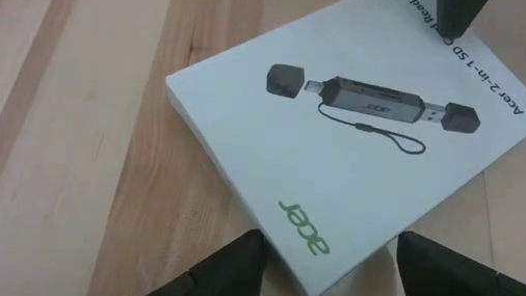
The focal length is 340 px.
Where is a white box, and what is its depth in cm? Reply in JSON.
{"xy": [294, 160], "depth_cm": 11.2}
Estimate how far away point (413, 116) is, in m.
0.124
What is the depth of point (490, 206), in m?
0.126
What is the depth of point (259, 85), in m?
0.119
